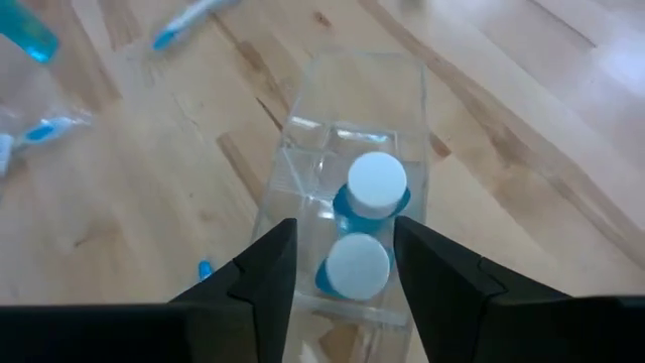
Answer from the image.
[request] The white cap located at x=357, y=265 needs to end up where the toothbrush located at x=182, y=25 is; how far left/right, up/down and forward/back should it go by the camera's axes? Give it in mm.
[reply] 129 to the left, 159 up, 157 forward
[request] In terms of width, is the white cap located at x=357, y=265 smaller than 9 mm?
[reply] No
